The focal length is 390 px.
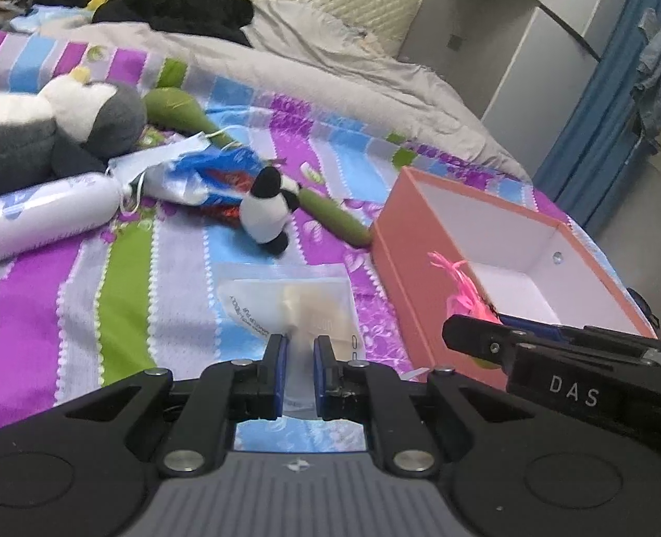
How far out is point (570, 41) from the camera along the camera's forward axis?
167.1cm

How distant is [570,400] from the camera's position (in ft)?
0.375

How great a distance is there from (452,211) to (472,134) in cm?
57.3

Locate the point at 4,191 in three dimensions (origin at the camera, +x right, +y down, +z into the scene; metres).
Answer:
(-0.333, -0.076, 0.290)

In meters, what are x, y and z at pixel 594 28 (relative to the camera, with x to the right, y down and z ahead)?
(1.639, -1.408, 1.600)

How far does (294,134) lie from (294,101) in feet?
0.247

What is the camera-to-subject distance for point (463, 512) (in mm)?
47

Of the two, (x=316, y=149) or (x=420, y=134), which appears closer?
(x=316, y=149)

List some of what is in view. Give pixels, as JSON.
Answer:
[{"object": "clear pouch", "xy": [296, 302]}]

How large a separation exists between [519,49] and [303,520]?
2.254 meters

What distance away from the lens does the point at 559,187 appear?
2.278m

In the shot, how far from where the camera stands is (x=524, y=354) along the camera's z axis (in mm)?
137

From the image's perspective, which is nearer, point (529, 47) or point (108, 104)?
point (108, 104)

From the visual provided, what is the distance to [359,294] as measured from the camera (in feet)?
1.339

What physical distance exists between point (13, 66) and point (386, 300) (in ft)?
2.457

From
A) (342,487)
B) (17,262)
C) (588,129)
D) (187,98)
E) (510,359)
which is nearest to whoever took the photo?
(342,487)

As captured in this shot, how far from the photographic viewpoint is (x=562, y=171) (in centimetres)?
223.6

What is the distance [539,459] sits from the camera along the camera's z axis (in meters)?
0.057
